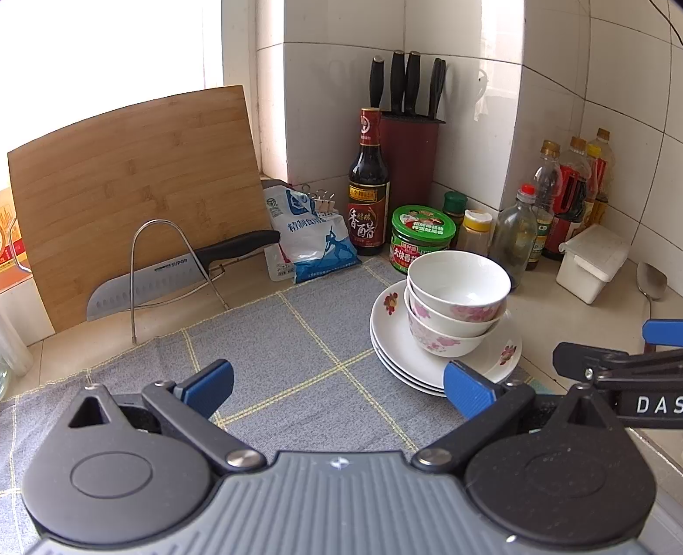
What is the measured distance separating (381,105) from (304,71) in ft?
0.548

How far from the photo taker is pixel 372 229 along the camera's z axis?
1.729 feet

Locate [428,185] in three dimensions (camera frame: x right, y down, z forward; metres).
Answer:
(0.160, -0.170, 0.570)

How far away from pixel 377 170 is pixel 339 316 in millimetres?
232

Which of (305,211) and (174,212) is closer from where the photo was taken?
(174,212)

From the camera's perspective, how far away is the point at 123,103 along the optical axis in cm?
43.0

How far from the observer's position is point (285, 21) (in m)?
0.374

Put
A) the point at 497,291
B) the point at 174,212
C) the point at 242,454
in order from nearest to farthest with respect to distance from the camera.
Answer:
the point at 242,454 → the point at 497,291 → the point at 174,212

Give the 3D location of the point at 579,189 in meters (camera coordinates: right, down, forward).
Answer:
(0.461, -0.174, 0.489)

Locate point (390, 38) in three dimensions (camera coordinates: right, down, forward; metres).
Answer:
(0.092, -0.448, 0.485)

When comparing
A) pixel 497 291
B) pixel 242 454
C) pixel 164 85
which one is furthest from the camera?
pixel 164 85

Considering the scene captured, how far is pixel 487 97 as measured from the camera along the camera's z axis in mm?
425

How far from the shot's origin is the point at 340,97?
500 millimetres

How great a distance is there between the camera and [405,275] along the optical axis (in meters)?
0.514

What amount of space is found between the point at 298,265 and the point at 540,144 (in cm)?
46.2

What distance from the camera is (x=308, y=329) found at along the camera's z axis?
1.347ft

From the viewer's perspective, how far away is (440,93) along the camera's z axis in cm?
47.2

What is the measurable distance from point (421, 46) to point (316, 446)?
2.125 ft

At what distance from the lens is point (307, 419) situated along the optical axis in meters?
0.304

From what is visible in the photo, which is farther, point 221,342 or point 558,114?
point 558,114

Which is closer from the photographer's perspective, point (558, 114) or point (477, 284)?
point (477, 284)

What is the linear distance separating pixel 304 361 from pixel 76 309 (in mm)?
311

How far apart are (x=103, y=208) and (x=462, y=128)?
0.559 meters
